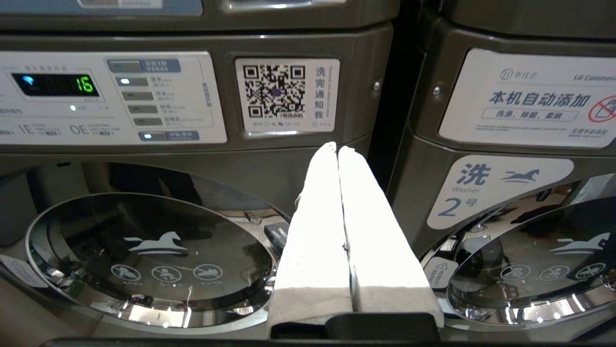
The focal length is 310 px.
Tell me how far into the scene the spot at pixel (388, 152) sits, measured from the camera. Roughly is fine.
Answer: ~18 inches
Roughly how far is the spot at pixel (18, 77) from the spot at pixel (385, 24) in the actual scene? Roughly is fine.
Answer: ~14 inches
what's the real distance the spot at pixel (521, 329) to the spot at pixel (524, 256)
Roughly is fine.
Answer: ~12 inches
Distance of the spot at pixel (593, 315) from the lens? Roughly is fine.
Answer: ~29 inches
Okay, the spot at pixel (524, 256) versus the spot at pixel (18, 77): which one's closer to the camera?
Answer: the spot at pixel (18, 77)
How far off is the spot at pixel (521, 329) from whoever took this picture? Roughly is fine.
Answer: ~30 inches
